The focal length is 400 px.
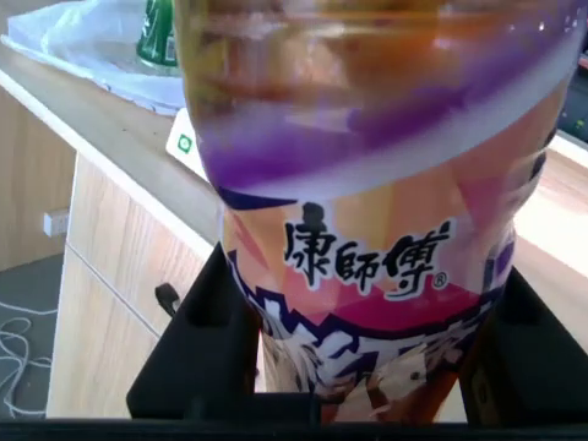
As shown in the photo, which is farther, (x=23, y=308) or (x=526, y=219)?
(x=23, y=308)

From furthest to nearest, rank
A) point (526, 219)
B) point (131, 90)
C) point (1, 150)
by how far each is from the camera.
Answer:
point (1, 150), point (526, 219), point (131, 90)

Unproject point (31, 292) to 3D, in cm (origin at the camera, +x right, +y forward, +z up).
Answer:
(-96.6, 153.9, -26.5)

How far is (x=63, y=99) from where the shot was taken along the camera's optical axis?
47.3 centimetres

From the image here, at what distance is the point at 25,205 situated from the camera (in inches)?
55.72

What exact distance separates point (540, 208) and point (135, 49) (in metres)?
0.71

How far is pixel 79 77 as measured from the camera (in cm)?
53.1

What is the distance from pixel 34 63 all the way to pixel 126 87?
13.2cm

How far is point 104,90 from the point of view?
20.64 inches

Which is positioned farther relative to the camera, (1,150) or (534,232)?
(1,150)

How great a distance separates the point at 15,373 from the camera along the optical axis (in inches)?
50.96

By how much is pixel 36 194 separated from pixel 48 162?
0.412 ft

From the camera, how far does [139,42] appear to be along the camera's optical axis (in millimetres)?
643

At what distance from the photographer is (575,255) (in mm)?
628

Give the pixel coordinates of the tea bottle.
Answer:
(384, 184)

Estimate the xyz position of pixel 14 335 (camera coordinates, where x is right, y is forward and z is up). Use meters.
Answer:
(-0.926, 1.387, -0.380)

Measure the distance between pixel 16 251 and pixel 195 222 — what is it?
57.15 inches

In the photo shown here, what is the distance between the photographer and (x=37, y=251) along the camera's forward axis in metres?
1.56
